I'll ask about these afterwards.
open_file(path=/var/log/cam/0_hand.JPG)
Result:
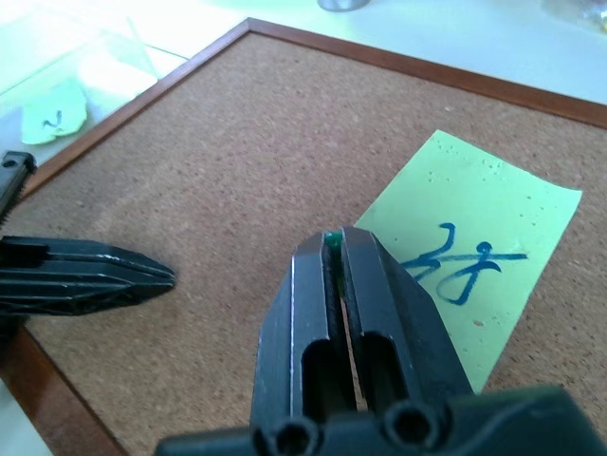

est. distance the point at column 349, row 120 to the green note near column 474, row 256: 11.5 cm.
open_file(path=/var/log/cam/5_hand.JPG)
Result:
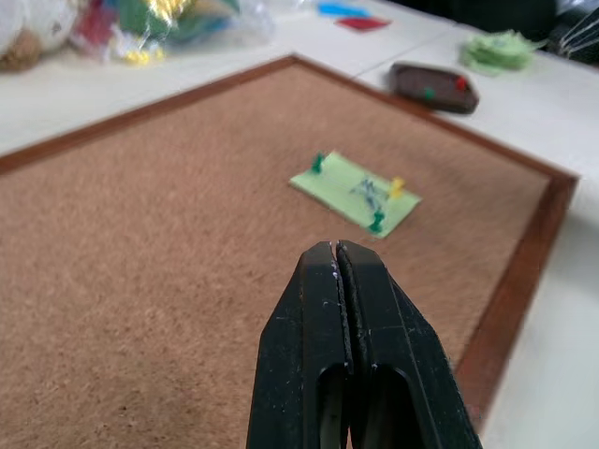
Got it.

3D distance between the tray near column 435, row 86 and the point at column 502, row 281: 25.1 cm.
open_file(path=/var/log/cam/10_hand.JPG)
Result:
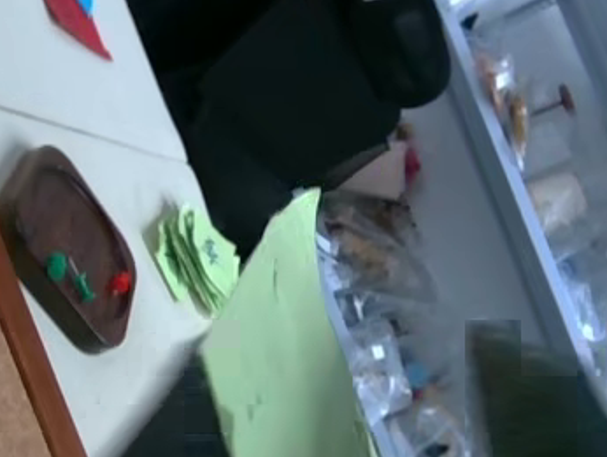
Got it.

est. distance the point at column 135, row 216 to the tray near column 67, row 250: 14.0 cm.
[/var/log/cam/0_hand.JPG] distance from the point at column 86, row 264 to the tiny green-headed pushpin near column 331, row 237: 12.1 cm.
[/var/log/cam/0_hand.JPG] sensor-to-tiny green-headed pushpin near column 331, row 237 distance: 10.2 cm.
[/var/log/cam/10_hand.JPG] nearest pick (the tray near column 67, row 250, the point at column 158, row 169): The tray near column 67, row 250.
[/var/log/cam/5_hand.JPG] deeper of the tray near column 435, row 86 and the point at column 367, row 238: The tray near column 435, row 86.
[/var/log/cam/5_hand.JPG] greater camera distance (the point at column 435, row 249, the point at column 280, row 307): The point at column 435, row 249.
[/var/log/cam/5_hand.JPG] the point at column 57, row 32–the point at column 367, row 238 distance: 31.2 cm.
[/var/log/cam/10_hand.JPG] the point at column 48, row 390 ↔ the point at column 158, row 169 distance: 29.1 cm.
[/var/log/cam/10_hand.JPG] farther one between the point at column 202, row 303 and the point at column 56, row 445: The point at column 202, row 303.
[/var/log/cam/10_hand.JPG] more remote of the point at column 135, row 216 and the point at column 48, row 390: The point at column 135, row 216.
